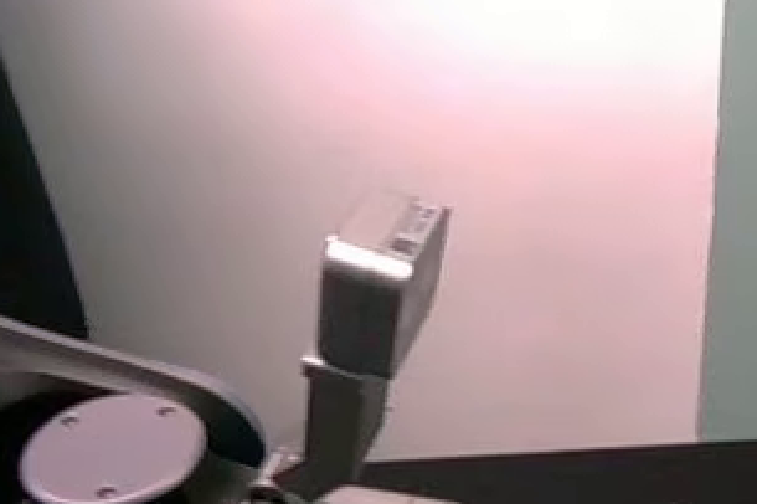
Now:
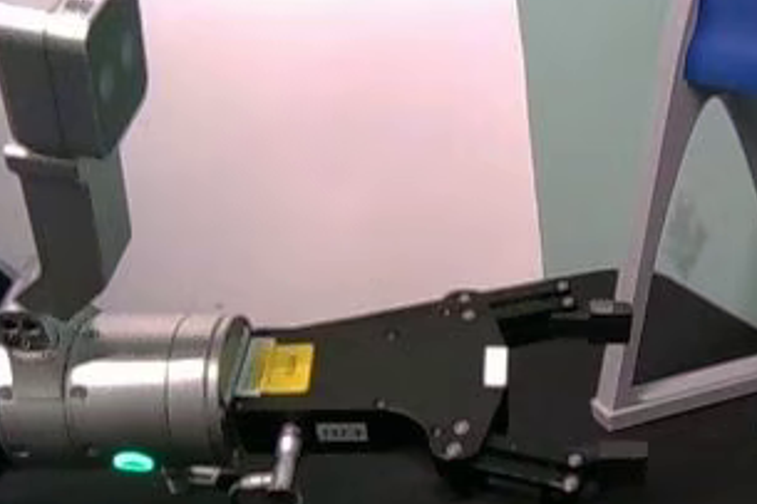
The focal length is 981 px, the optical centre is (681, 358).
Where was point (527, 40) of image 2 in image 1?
[721, 202]
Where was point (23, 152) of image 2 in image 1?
[320, 363]
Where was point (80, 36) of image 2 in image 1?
[404, 275]
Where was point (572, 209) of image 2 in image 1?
[740, 370]
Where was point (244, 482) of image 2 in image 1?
out of view
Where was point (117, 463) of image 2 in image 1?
out of view
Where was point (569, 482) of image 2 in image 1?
out of view
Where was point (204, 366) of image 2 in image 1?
out of view
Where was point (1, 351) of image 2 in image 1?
out of view
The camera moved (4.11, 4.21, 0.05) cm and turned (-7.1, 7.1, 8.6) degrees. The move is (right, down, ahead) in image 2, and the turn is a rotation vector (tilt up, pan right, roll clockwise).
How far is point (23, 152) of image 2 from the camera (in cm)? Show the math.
Same point in image 1: (320, 363)
Lens distortion: too large to triangulate
Depth ~ 26.5 cm
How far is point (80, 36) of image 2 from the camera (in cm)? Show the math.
Same point in image 1: (404, 275)
Lens distortion: small
Corrected for the turn = (404, 275) rotated by (7.1, -7.1, -8.6) degrees = (242, 199)
Disparity in y = 199 - 36 = 163 px
Pixels from centre = 199 - 358 = -159 px
Depth = (focal length * move down - pixels from centre * move ahead) / disparity = (981 * 4.21 - (-159) * 0.05) / 163 = (4130.01 - (-7.95)) / 163 = 4137.96 / 163 = 25.4 cm
